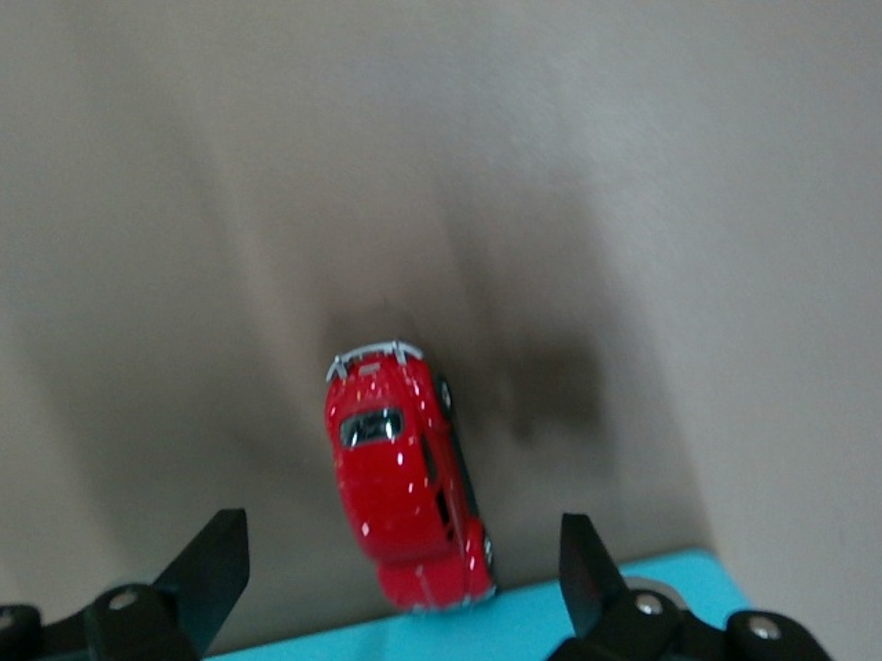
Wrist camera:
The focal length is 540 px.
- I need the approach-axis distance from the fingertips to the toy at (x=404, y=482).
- 2.4cm.
